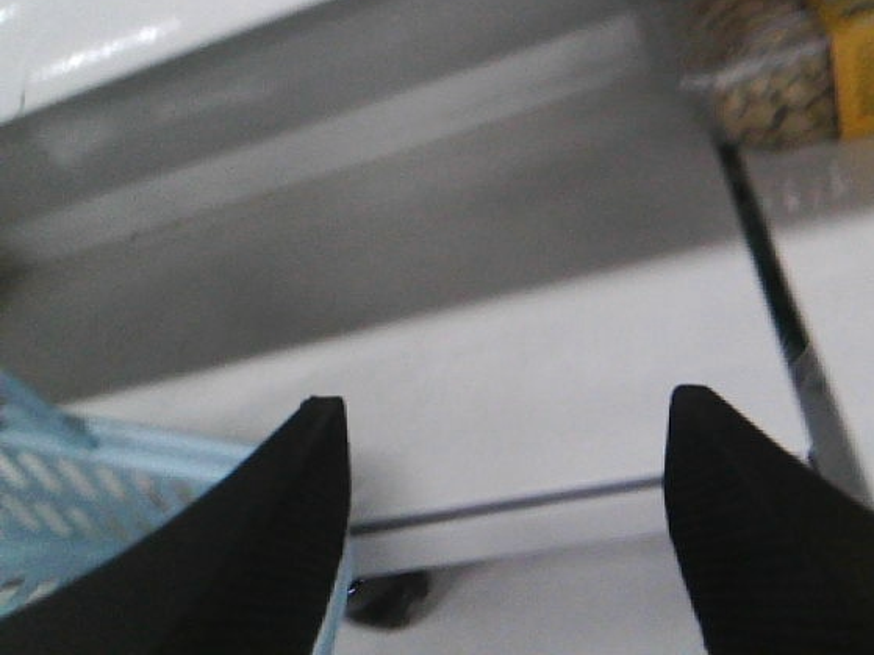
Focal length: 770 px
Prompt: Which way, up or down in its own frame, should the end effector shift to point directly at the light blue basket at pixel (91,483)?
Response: down

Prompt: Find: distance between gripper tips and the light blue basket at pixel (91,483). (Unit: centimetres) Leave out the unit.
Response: 32.0

